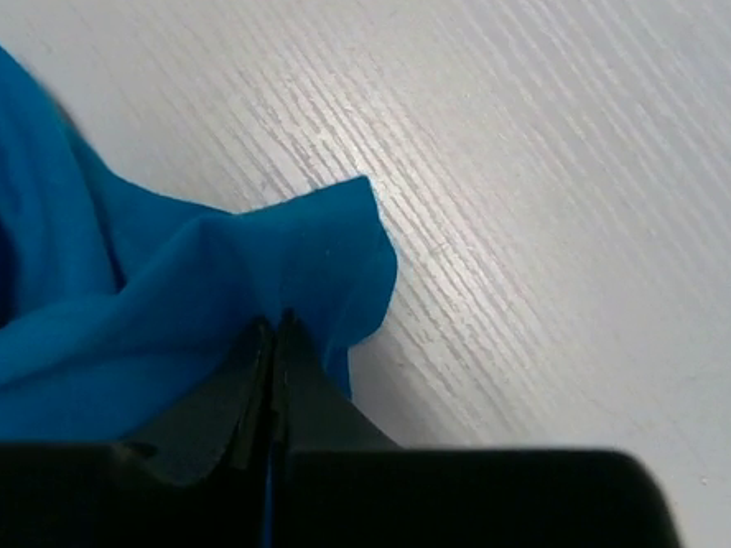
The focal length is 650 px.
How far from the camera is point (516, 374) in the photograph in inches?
6.49

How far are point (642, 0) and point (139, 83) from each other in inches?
5.10

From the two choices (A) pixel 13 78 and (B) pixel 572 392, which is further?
(B) pixel 572 392

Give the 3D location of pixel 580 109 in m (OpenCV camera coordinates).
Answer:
(0.053, -0.041, 0.165)

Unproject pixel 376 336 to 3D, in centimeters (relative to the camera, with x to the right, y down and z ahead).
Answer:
(0.2, 1.6, 16.4)

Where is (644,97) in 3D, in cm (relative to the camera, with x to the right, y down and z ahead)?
(6.9, -4.4, 16.6)

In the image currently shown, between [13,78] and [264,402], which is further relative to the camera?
[13,78]

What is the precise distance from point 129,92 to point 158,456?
120 millimetres

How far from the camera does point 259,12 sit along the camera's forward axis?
0.535 ft

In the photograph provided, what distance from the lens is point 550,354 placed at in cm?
16.5

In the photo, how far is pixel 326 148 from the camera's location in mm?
163

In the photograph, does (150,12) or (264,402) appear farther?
(150,12)

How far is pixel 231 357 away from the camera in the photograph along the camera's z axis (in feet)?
0.369

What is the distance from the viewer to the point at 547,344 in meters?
0.165

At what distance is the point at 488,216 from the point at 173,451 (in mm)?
112

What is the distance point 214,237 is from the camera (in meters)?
0.139

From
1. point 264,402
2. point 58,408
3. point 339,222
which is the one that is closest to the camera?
point 264,402

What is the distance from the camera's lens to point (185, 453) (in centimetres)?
7.2

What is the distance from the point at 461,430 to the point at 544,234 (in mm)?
53

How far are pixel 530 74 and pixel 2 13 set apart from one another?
13.9 centimetres

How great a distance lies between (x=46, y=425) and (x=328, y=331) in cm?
6.4

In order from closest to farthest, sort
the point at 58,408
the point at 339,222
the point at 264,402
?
the point at 264,402
the point at 58,408
the point at 339,222

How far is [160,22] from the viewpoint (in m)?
0.162
